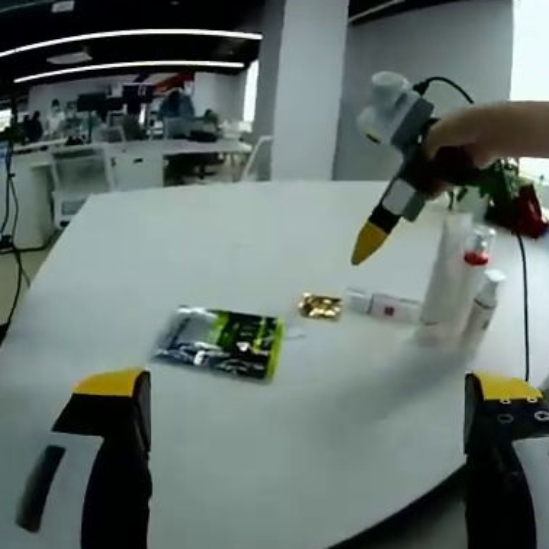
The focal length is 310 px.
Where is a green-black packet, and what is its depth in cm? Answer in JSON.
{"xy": [224, 342], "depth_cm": 36.8}
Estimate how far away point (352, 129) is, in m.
3.772
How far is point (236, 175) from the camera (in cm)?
318.6
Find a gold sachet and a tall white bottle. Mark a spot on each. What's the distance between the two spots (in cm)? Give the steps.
Gold sachet: at (318, 307), depth ≈ 47.0 cm
Tall white bottle: at (443, 276), depth ≈ 36.2 cm
Gap across the image ≈ 16.6 cm
Depth gap = 47.0 − 36.2 = 10.8 cm
Distance = √(gap across the image² + depth gap²) = √(16.6² + 10.8²) = 19.8 cm
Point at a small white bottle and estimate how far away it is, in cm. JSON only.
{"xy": [384, 308], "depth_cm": 44.9}
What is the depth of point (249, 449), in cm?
23.4
